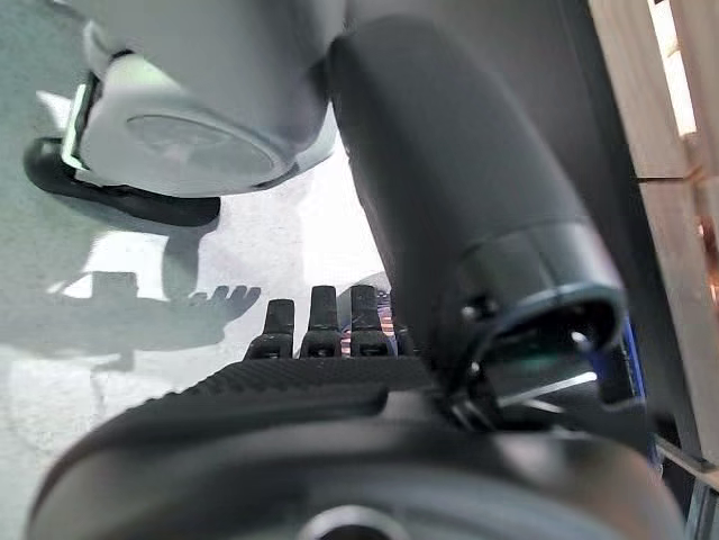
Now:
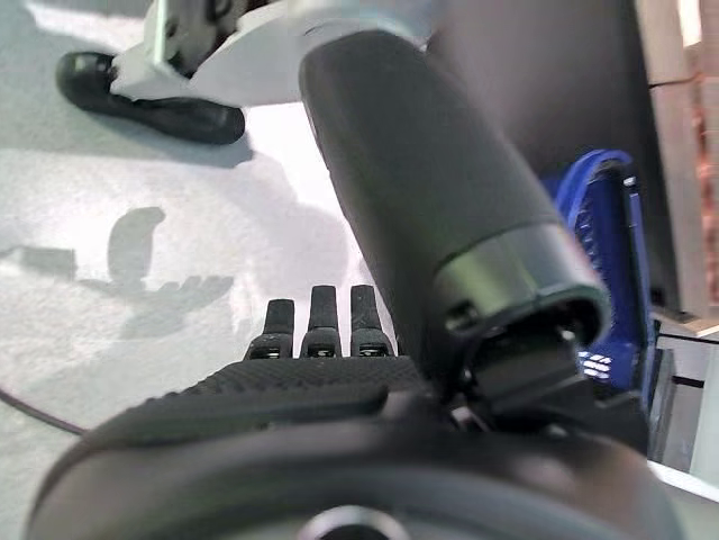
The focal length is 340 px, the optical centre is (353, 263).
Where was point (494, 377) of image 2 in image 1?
on the gripper
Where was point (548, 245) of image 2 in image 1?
on the gripper
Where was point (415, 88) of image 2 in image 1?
moved
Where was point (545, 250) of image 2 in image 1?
on the gripper
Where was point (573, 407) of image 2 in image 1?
on the gripper
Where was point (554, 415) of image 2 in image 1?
on the gripper
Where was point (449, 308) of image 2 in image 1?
on the gripper
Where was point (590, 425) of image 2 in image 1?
on the gripper
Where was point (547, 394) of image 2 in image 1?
on the gripper
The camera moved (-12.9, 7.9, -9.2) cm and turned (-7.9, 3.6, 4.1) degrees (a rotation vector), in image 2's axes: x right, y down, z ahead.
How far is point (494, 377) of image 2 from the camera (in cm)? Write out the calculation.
Match in image 1: it moves with the camera, so can't triangulate
Depth by eye ≈ 5.6 cm
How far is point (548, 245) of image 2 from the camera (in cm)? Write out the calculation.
Match in image 1: it moves with the camera, so can't triangulate
Depth by eye ≈ 5.6 cm
